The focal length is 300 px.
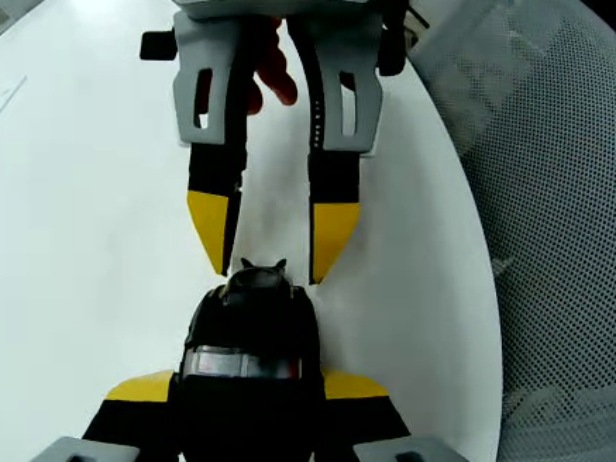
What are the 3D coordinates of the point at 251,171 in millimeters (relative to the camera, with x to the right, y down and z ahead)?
(-40, -43, 209)

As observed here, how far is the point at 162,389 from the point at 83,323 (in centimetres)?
11.8

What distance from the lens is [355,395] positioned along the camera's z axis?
83 millimetres

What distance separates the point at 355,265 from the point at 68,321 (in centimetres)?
19.3

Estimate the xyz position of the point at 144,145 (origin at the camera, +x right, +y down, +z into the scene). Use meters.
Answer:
(-0.133, -0.072, 0.215)

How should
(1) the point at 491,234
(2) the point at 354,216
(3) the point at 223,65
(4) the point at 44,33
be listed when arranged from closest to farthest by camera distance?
(3) the point at 223,65
(2) the point at 354,216
(1) the point at 491,234
(4) the point at 44,33

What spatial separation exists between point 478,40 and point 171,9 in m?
0.46

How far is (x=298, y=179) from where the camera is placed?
0.21 m

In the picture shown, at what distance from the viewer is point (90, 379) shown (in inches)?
5.19

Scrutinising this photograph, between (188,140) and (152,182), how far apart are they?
0.319 ft

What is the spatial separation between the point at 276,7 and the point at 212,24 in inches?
1.28

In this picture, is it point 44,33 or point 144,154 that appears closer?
point 144,154

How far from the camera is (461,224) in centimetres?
20.5

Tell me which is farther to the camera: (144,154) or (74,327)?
(144,154)

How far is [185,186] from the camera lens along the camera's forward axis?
0.653 feet

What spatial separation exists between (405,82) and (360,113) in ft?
0.70

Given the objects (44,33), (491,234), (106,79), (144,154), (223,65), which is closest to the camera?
(223,65)

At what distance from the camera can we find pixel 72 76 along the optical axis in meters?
0.27

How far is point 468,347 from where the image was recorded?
165 millimetres

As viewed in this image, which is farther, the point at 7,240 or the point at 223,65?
the point at 7,240

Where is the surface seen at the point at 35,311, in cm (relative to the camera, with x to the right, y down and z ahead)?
(-19.0, 6.1, 14.3)

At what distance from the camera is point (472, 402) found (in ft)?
0.49

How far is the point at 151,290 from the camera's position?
16.4 cm
